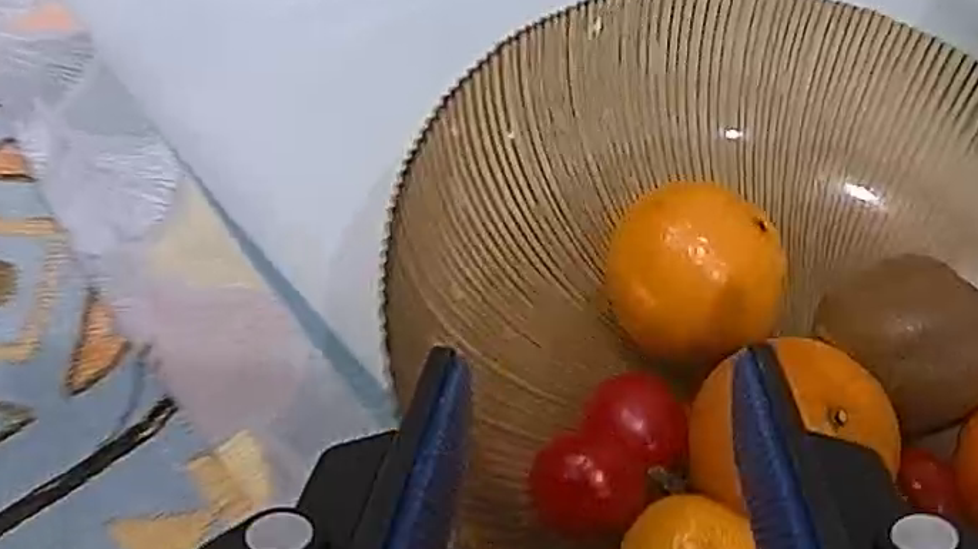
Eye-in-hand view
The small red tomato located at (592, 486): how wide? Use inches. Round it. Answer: Approximately 1 in.
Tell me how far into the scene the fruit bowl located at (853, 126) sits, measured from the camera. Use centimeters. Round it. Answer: Approximately 31 cm.
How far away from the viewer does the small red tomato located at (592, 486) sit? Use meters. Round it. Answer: Approximately 0.19 m.
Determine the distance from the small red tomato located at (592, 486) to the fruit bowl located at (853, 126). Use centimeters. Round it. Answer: Approximately 18 cm.
